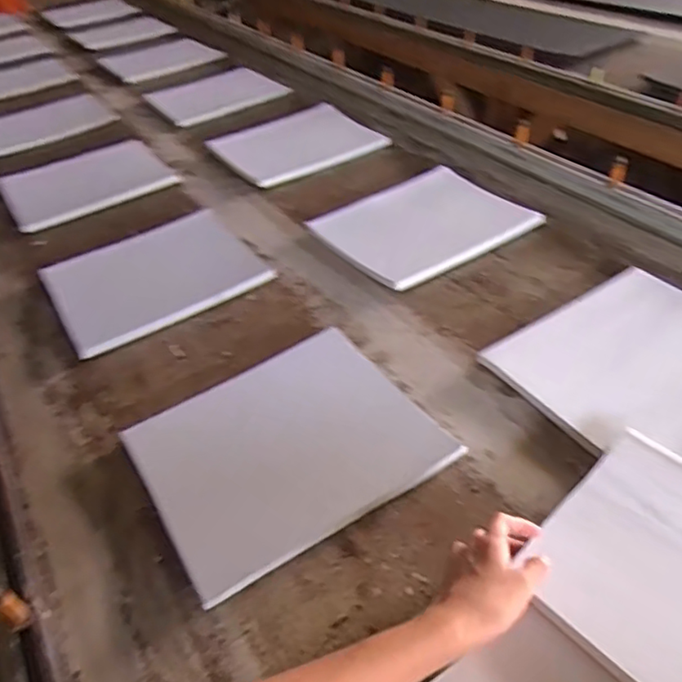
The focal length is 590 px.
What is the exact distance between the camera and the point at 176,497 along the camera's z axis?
564 millimetres

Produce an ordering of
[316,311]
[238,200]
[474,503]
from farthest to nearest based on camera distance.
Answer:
[238,200] → [316,311] → [474,503]

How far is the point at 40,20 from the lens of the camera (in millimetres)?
2223

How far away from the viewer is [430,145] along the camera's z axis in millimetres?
1117

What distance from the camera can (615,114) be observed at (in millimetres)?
1425

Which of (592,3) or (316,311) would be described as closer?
(316,311)

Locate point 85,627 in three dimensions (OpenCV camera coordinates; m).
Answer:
(-0.214, 0.240, 0.500)

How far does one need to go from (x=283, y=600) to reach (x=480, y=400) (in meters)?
0.285

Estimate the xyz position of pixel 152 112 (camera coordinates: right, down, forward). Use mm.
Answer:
(-464, -563, 1462)

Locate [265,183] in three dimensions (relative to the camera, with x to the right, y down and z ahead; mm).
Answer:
(-135, -281, 1058)

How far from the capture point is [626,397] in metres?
0.613

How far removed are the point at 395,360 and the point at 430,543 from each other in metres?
0.235

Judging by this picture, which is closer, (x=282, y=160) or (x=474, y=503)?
(x=474, y=503)

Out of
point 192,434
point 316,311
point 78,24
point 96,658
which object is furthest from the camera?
point 78,24

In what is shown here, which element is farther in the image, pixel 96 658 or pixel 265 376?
pixel 265 376

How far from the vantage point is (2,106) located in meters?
1.476

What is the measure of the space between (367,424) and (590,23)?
227.8 centimetres

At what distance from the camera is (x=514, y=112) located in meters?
1.674

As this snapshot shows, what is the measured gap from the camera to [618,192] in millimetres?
869

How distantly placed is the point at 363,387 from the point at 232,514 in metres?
0.192

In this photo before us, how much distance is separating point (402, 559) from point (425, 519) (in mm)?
44

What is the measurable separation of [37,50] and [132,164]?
3.398 feet

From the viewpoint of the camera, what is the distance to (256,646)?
47.6 centimetres
